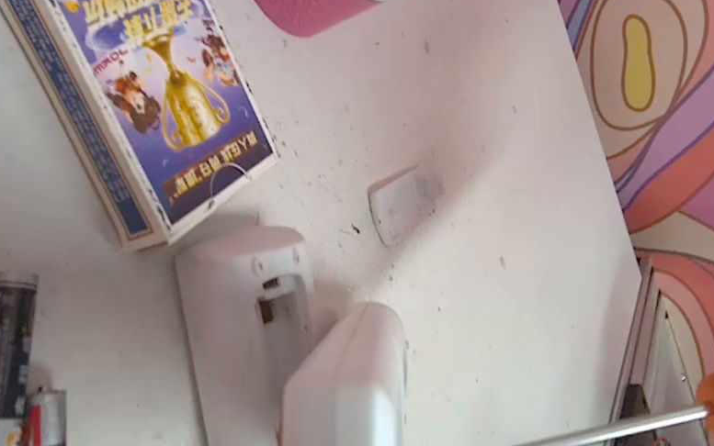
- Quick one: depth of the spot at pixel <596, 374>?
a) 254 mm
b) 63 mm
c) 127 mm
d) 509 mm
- d
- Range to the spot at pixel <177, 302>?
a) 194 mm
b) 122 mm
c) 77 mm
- a
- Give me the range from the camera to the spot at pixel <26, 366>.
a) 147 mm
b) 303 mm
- a
